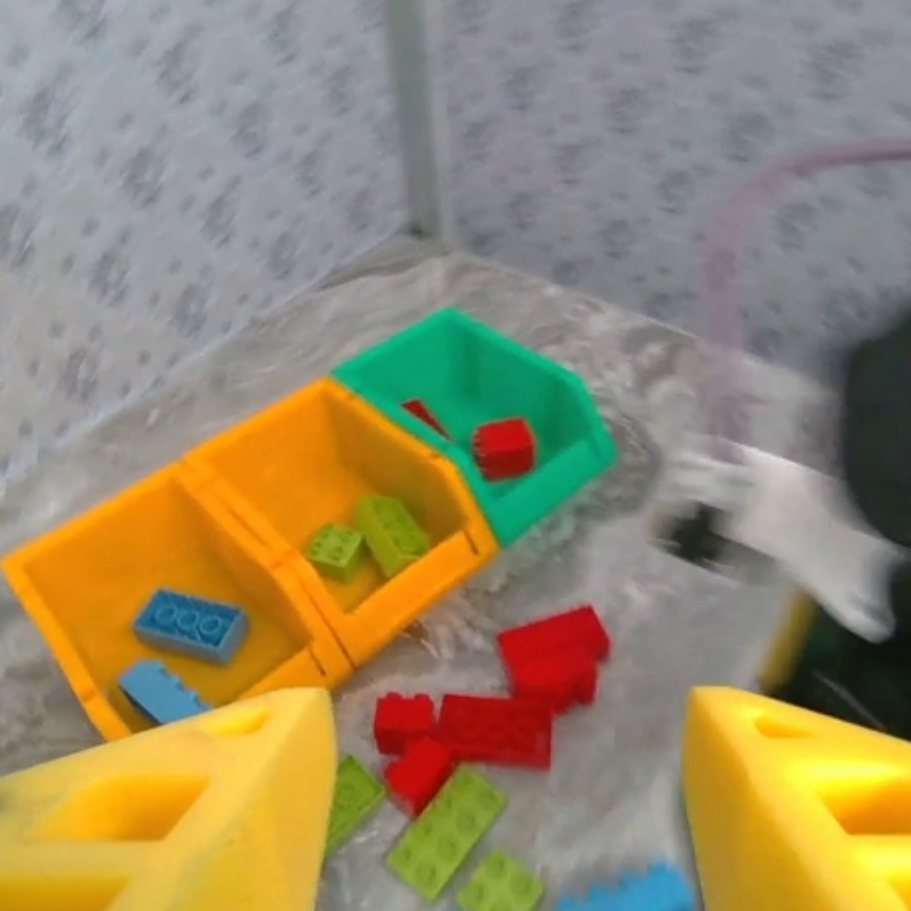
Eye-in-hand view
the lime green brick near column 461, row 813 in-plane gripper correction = 2.2 centimeters to the left; 28.5 centimeters down
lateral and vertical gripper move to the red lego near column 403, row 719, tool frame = 5.5 centimeters to the left; 25.3 centimeters down
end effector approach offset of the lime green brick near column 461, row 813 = 21.7 centimeters
